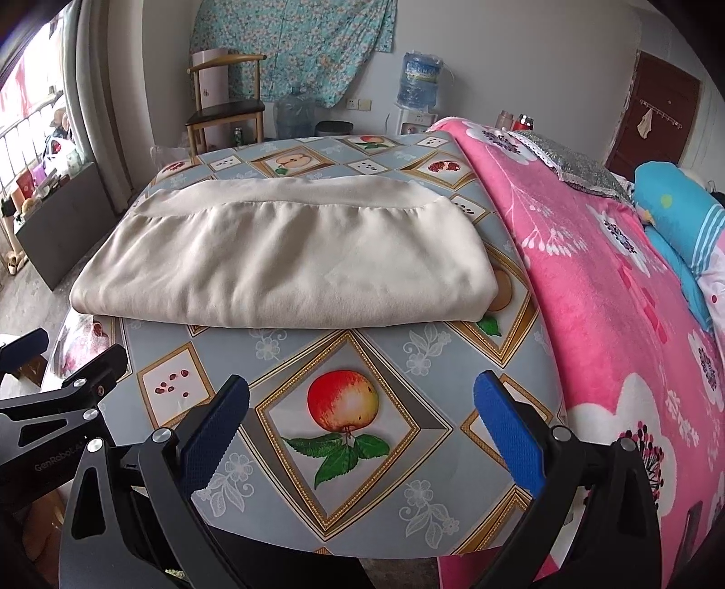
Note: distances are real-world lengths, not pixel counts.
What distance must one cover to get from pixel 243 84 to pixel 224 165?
155.3 cm

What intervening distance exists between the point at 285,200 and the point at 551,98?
2507 millimetres

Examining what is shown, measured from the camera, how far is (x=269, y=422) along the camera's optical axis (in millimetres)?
192

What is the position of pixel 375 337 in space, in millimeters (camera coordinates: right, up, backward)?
(15, -34, -252)

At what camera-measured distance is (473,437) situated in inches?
7.65

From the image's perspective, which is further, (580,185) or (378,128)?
(378,128)

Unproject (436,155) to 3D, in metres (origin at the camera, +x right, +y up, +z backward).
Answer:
(0.160, 0.302, -0.513)

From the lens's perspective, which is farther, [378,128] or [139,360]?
[378,128]

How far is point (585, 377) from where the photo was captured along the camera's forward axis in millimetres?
225

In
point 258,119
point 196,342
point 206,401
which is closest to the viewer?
point 206,401

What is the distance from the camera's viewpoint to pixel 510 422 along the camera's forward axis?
0.253 ft

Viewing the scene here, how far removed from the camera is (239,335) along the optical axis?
0.780 feet

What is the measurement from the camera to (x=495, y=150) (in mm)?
552

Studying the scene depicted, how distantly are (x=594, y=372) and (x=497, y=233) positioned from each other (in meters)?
0.223

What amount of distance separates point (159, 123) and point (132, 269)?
158.3 cm

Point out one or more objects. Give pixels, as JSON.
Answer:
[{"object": "pink blanket", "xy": [611, 295]}]

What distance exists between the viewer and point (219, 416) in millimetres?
82

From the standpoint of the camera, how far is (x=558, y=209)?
0.431 meters
